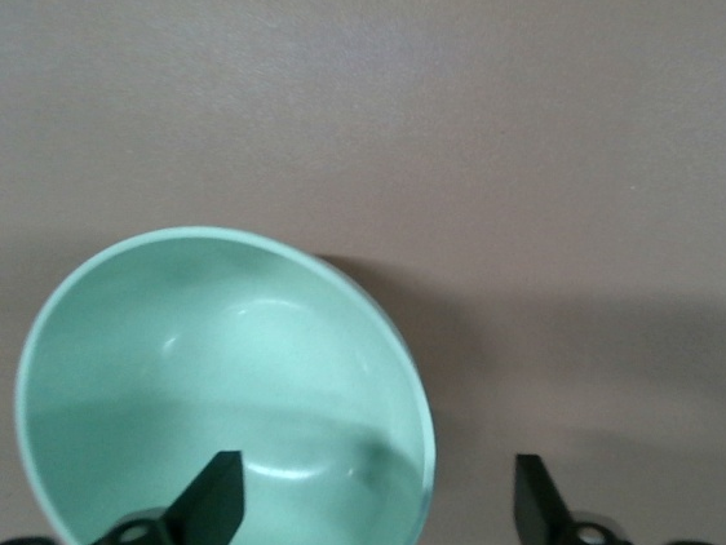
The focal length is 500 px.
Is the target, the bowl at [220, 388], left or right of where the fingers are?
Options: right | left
left
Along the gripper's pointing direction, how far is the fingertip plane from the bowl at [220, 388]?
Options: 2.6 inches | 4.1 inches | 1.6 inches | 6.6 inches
1.6 inches
